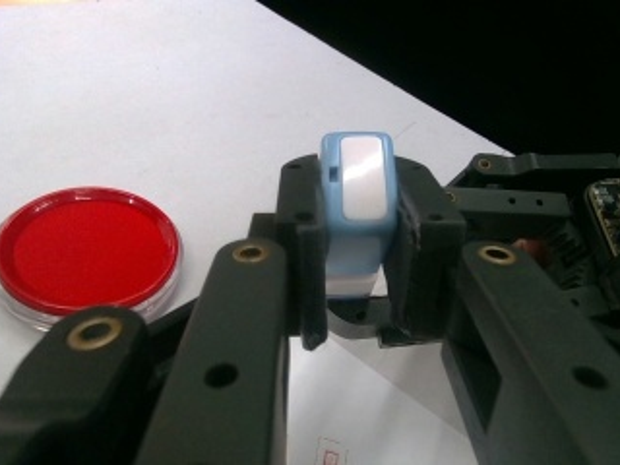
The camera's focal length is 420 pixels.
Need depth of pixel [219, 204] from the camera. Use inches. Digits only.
10.3

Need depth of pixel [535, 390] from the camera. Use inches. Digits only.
2.0

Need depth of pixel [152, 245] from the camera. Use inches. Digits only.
8.2

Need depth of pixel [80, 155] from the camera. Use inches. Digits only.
9.9

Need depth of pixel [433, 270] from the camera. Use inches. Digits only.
3.4

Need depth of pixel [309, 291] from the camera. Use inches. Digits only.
3.4

